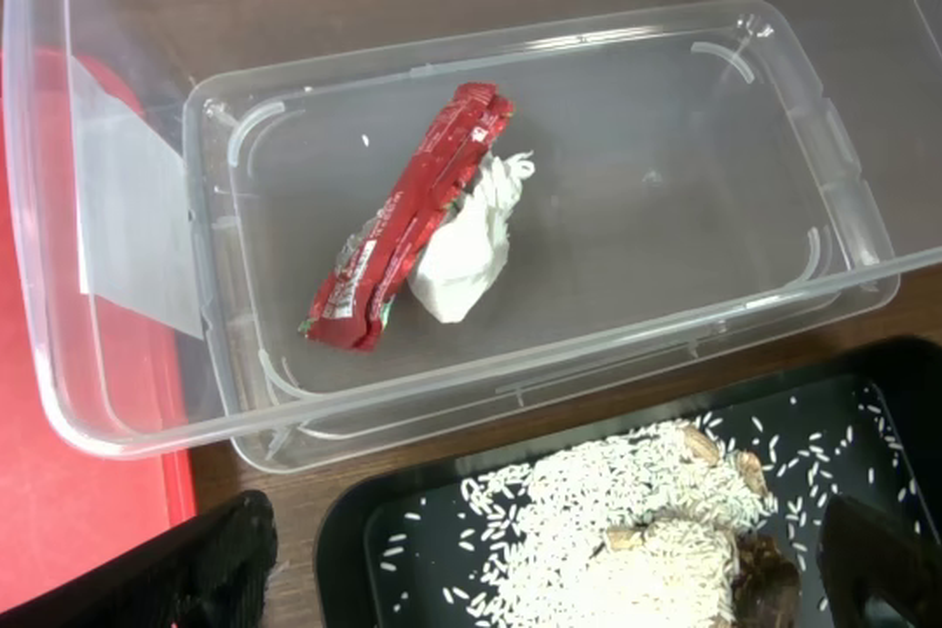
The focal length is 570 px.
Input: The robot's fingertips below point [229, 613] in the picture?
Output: no
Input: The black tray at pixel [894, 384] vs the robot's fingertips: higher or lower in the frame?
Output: higher
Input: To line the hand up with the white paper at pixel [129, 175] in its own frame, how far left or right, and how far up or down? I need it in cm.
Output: left by 14.1 cm / up by 3.5 cm
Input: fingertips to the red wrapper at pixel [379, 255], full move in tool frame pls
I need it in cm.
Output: left by 6.4 cm / up by 0.2 cm / forward by 13.1 cm
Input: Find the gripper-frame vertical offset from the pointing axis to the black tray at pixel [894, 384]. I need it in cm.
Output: down by 6.9 cm
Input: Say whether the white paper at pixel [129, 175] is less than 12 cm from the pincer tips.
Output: no
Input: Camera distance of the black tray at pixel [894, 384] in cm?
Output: 26.2 cm
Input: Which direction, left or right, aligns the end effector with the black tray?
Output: right
